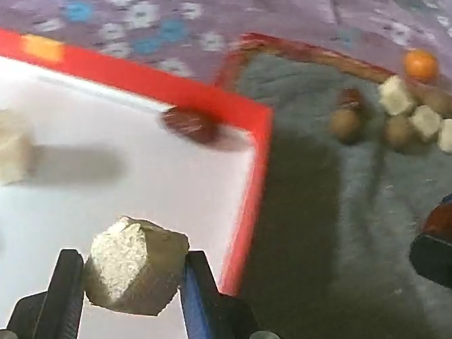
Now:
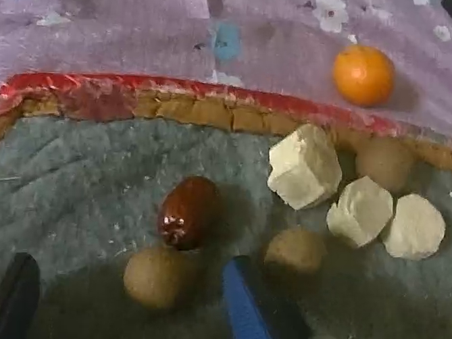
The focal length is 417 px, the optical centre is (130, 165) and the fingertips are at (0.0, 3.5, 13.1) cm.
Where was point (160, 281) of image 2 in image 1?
[348, 124]
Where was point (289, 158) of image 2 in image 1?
[390, 87]
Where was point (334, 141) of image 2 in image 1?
[409, 89]
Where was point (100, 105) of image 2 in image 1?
[298, 54]
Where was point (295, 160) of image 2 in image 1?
[394, 88]
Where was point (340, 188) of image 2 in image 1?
[415, 107]
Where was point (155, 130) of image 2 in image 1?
[326, 70]
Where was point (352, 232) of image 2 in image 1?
[422, 128]
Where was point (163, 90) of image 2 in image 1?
[327, 53]
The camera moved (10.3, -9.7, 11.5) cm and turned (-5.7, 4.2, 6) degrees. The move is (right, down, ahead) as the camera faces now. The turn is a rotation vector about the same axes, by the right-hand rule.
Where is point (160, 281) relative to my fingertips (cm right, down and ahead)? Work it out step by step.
Match in image 1: (348, 124)
Lens distortion: too large to triangulate
Depth ≈ 11.5 cm
Right of the camera = (x - centre x) · depth / focal length = (160 - 130) · 11.5 / 417 = 0.8 cm
Down from the camera = (y - centre y) · depth / focal length = (281 - 165) · 11.5 / 417 = 3.2 cm
From the fingertips = (right, down, depth) - fingertips = (0.8, 3.2, 11.5) - (0.0, 3.5, 13.1) = (0.8, -0.3, -1.6) cm
Would closing now pinch that exact spot? yes
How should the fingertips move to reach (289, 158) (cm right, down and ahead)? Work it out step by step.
Match in image 1: (390, 87)
Lens distortion: too large to triangulate
Depth ≈ 13.9 cm
Right of the camera ≈ 5.6 cm
Down from the camera ≈ -0.2 cm
From the fingertips = (right, down, depth) - fingertips = (5.6, -0.2, 13.9) - (0.0, 3.5, 13.1) = (5.6, -3.7, 0.8) cm
Would closing now pinch that exact spot? no
